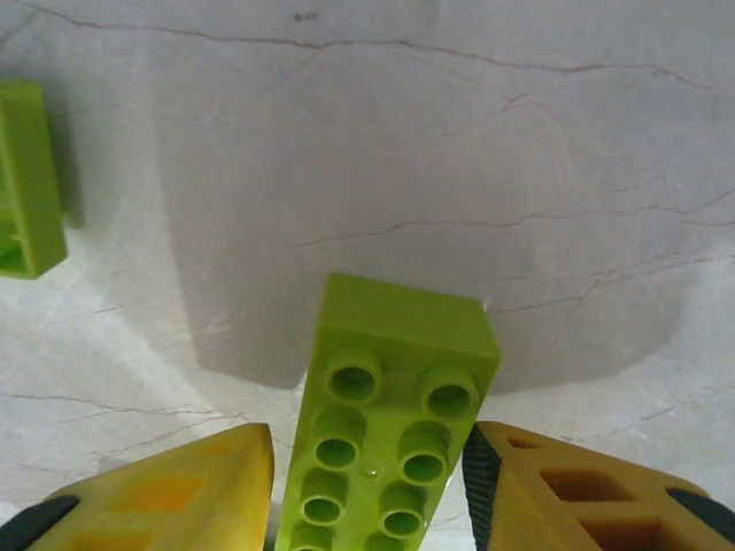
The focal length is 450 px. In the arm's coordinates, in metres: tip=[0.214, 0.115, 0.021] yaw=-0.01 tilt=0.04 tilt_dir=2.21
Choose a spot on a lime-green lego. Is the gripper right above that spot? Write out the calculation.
Lime-green lego: pixel (407, 358)
Going straight down, the gripper lands at: (369, 447)
Offset right in the picture ≈ 0.007 m
Offset up in the picture ≈ 0.028 m
Picture right, in the arm's axes = (cos(yaw), sin(yaw)) = (cos(-0.01), sin(-0.01)) = (1.000, -0.010)
Picture up, in the arm's axes = (-sin(yaw), cos(yaw)) = (0.010, 1.000)
Move = offset right × picture right + offset up × picture up = 0.007 × (1.000, -0.010) + 0.028 × (0.010, 1.000) = (0.007, 0.028) m
New position = tip + move = (0.214, 0.115) + (0.007, 0.028) = (0.221, 0.143) m
Length of the move = √(0.007² + 0.028²) = 0.029 m
Lined up (within 0.02 m)? 0.029 ≥ 0.02, so no
